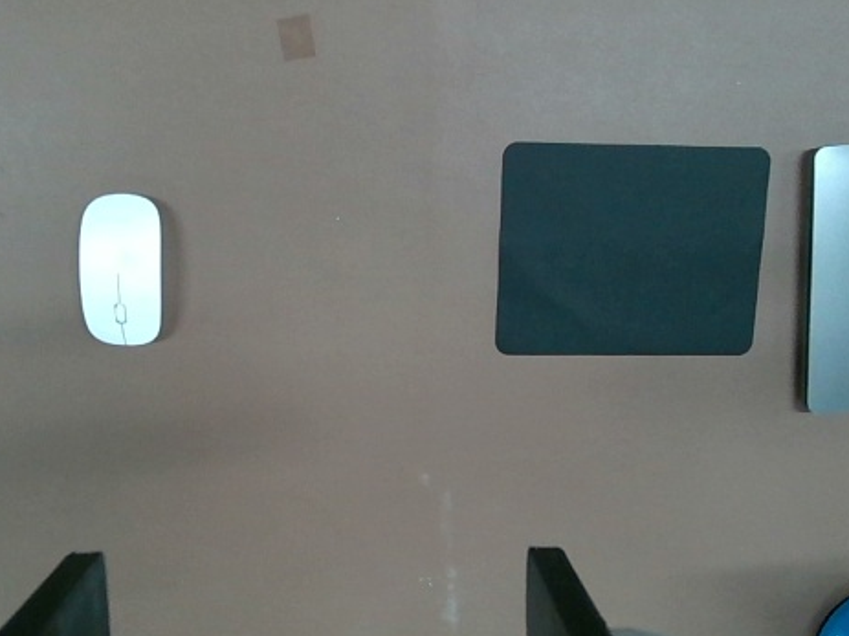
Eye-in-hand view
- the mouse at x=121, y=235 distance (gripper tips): 40.2 cm
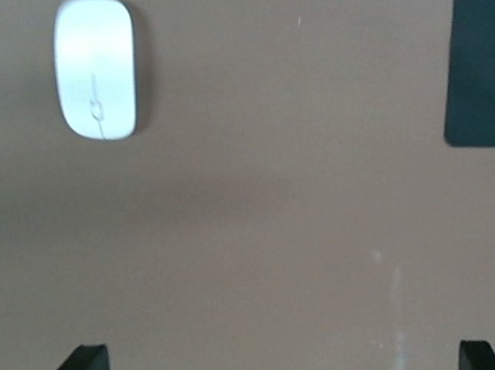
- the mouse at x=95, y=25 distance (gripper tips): 36.2 cm
